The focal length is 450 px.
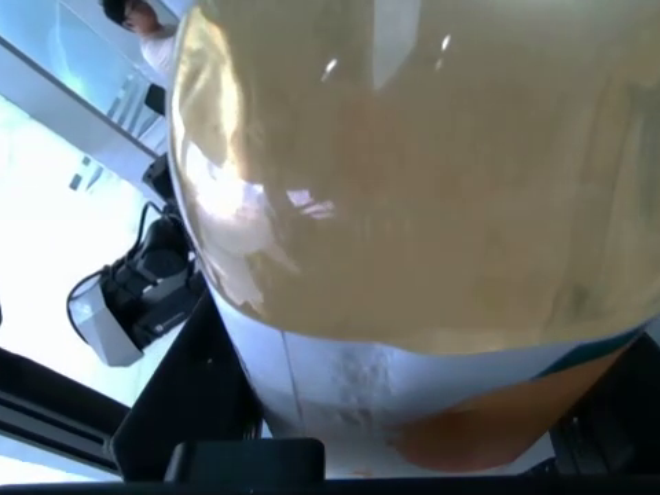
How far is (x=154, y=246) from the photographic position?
53.8 centimetres

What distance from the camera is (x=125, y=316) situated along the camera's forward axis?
0.584 metres

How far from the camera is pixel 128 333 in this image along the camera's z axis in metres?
0.590

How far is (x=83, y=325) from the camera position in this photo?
1.894 feet

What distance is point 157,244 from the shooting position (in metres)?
0.538

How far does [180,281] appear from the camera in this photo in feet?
1.869

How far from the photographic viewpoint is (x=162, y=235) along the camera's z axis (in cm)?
53.8
